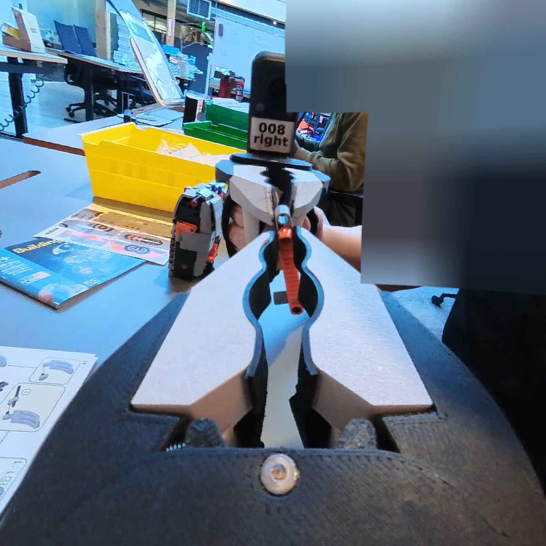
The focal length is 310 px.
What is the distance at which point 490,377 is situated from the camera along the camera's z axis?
263 mm

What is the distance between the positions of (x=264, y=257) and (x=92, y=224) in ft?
1.454

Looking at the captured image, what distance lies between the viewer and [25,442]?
0.692 feet

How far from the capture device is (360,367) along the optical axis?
7.2cm

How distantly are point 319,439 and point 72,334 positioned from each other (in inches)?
9.37

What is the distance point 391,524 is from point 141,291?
359mm

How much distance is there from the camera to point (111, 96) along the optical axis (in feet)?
15.582

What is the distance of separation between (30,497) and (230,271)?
0.225 ft

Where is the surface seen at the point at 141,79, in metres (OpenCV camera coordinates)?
(-1.735, -2.594, 4.051)

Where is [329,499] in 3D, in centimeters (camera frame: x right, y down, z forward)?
(0.9, 3.5, 4.8)

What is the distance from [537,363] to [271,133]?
287mm

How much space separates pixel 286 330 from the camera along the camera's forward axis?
360mm

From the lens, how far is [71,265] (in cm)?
37.0

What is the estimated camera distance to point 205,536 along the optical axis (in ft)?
0.151

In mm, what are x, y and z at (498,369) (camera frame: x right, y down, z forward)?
(194, 81, 256)

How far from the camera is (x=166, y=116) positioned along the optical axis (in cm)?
151.8

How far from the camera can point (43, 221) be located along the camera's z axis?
1.459 feet

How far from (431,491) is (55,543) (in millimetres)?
56
